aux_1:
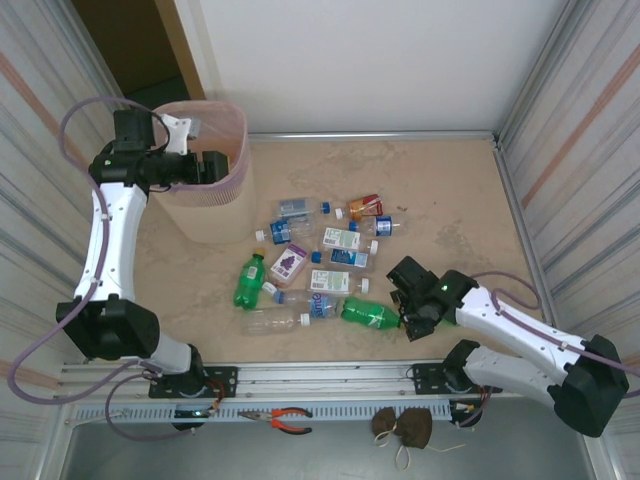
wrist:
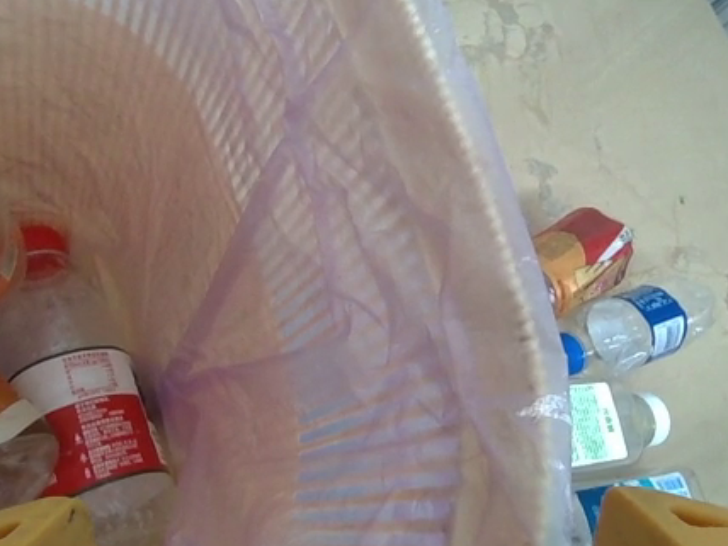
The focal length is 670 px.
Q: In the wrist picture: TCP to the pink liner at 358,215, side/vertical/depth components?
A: Right: 0.4cm, then up: 1.6cm, then forward: 8.0cm
